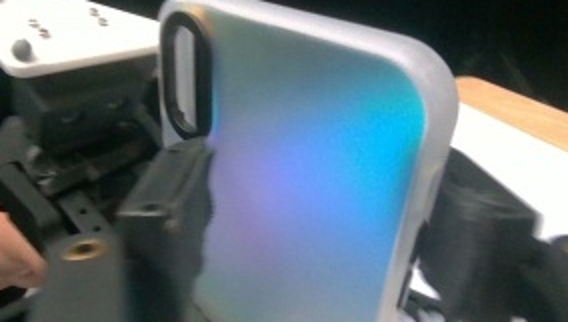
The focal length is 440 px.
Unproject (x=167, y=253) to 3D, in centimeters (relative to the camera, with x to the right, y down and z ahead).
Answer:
(-2.0, 1.6, 7.4)

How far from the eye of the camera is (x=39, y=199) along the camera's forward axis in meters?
0.159

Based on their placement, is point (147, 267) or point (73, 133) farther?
point (73, 133)

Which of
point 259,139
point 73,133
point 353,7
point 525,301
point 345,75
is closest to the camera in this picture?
point 525,301

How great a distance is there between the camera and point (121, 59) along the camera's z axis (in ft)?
0.459

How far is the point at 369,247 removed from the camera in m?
0.101

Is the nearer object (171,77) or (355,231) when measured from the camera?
(355,231)

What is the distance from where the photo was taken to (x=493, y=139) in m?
0.471

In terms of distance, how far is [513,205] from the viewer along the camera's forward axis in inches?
2.81

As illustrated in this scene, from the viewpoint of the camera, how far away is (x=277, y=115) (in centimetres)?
10.8

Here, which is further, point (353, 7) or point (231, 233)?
point (353, 7)

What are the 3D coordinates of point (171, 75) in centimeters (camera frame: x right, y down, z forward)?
(-3.4, -2.6, 13.0)

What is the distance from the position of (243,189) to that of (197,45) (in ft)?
0.139

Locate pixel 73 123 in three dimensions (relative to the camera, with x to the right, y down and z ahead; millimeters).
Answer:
(-77, -14, 153)

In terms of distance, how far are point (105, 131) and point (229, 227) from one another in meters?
0.076

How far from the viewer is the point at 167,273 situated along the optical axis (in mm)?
76

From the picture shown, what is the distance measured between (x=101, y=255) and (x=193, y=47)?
7.1 cm

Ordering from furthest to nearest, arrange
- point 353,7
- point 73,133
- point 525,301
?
point 353,7
point 73,133
point 525,301

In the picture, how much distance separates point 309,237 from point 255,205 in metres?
0.019

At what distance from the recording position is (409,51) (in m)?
0.085

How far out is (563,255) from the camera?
0.218ft

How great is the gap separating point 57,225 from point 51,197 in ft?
0.046

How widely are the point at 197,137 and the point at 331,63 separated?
2.11 inches
